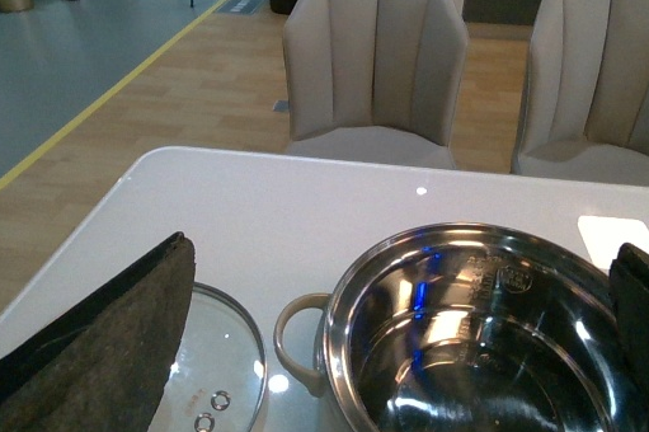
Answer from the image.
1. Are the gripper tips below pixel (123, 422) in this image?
No.
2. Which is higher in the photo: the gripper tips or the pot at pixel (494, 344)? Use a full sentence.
In the photo, the gripper tips appear higher than the pot at pixel (494, 344).
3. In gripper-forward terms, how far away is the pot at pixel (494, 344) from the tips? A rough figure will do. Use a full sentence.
The remaining forward travel before the fingers are even with the pot at pixel (494, 344) is 23 cm.
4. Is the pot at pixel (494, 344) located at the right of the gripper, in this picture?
Yes.
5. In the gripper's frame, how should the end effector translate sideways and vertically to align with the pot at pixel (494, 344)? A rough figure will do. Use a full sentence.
To line the gripper up with the pot at pixel (494, 344) in its own frame, it should move 12 cm right and 31 cm down.
